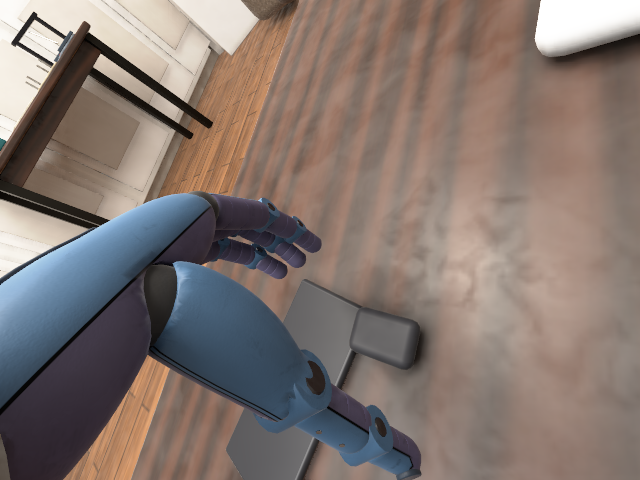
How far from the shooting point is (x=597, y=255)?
0.560 feet

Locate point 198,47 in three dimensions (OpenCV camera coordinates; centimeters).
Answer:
(-102.3, -162.0, 253.4)

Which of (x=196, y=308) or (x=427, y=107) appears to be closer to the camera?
(x=196, y=308)

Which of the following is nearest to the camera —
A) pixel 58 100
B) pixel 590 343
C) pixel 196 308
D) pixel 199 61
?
pixel 196 308

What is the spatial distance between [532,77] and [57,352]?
12.47 inches

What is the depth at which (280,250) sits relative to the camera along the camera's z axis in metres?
0.221

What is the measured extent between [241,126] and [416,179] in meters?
1.710

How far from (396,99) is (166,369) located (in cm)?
140.9

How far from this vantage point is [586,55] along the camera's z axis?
215mm

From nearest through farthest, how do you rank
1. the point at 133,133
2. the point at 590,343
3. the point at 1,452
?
the point at 1,452, the point at 590,343, the point at 133,133

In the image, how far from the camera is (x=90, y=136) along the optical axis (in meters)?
1.953

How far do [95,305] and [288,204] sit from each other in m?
0.325

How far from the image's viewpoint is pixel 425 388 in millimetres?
202

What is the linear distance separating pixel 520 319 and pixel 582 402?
0.047 m

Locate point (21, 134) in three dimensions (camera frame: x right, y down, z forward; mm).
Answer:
(-1373, -485, 1385)

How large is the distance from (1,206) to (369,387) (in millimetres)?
2298

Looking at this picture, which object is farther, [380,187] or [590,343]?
[380,187]

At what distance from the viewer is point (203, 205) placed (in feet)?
0.388

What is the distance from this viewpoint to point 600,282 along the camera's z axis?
6.52 inches

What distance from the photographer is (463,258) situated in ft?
0.714

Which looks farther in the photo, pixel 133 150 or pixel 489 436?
pixel 133 150

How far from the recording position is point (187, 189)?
195.8 centimetres

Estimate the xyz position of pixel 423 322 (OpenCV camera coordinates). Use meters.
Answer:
(0.075, 0.060, 0.219)
